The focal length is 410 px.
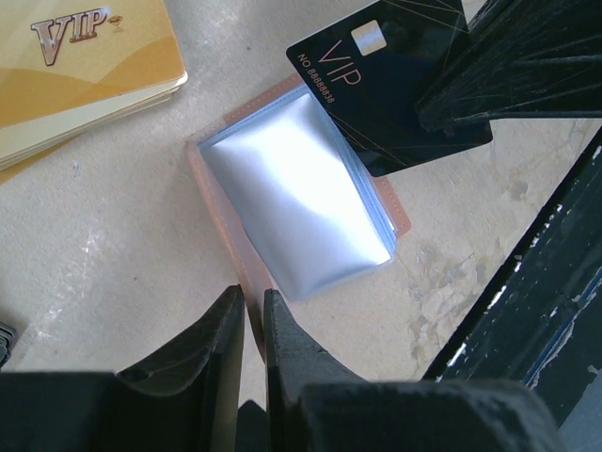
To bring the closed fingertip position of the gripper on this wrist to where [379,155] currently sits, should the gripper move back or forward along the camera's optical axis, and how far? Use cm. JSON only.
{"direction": "forward", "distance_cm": 3.3}

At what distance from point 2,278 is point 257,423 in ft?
0.516

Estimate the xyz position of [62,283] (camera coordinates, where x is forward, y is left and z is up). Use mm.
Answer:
(191, 118, -28)

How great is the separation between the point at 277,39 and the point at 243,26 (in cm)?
1.8

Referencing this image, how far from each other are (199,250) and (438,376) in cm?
17.5

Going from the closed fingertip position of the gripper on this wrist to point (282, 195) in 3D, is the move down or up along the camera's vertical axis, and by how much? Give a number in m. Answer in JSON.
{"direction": "up", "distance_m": 0.040}

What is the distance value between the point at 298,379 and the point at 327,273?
146 mm

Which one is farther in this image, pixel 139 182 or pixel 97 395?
pixel 139 182

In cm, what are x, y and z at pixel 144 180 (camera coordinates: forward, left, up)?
(19.4, 7.7, 2.2)

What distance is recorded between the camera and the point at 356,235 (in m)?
0.209

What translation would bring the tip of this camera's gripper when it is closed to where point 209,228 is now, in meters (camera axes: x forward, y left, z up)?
(0.061, 0.030, 0.024)

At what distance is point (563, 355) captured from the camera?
0.289 metres

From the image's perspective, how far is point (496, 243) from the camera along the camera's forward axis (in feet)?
0.869

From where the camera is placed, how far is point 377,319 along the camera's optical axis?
24.9 cm

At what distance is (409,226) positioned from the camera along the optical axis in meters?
0.244

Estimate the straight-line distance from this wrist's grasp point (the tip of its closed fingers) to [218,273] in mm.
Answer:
72

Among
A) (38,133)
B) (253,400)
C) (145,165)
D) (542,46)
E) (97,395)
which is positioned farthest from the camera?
(253,400)

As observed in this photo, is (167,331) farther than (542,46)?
Yes

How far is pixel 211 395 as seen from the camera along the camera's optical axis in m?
0.065

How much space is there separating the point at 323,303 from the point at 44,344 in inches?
5.83

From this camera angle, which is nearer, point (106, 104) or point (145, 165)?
point (106, 104)

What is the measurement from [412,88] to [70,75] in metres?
0.130

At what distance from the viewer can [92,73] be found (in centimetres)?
15.4

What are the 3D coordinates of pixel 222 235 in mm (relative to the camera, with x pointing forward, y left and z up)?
(196, 39, -5)

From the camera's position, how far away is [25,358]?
0.626ft

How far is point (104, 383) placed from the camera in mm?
32

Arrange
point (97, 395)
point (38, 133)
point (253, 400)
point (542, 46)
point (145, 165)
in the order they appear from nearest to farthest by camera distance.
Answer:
point (97, 395)
point (542, 46)
point (38, 133)
point (145, 165)
point (253, 400)
